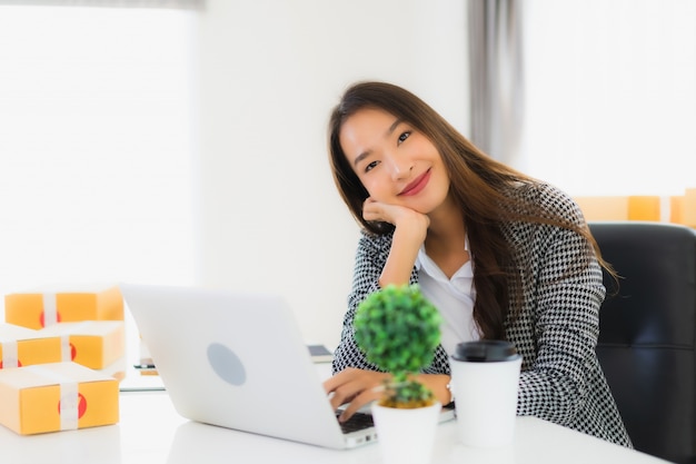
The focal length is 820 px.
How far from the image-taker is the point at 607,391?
1.38m

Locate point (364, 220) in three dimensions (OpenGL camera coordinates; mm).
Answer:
(33, 23, -1684)

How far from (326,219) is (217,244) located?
550mm

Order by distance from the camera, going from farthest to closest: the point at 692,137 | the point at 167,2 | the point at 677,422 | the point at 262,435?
the point at 167,2
the point at 692,137
the point at 677,422
the point at 262,435

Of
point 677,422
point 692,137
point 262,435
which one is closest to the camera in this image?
point 262,435

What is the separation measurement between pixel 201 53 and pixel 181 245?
0.93 meters

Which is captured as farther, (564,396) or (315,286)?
(315,286)

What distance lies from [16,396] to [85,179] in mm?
2977

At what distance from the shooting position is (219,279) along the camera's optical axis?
4.04 metres

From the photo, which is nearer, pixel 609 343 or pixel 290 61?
pixel 609 343

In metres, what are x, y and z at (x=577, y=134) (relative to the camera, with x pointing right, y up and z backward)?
(1.01, 0.43, -3.62)

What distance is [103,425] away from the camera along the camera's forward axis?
1.15 metres

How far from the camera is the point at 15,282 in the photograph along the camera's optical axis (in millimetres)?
3879

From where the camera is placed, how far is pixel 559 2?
3688mm

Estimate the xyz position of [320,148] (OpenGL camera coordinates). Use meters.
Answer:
(-0.14, 0.41, -4.09)

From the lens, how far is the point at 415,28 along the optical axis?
4.12m

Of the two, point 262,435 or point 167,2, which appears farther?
point 167,2

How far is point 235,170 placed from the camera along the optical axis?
159 inches

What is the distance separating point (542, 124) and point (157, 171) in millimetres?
1839

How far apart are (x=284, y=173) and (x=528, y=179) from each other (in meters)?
2.62

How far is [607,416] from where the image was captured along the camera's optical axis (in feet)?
4.52

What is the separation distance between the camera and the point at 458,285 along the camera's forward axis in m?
1.55

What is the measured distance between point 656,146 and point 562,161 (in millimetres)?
512
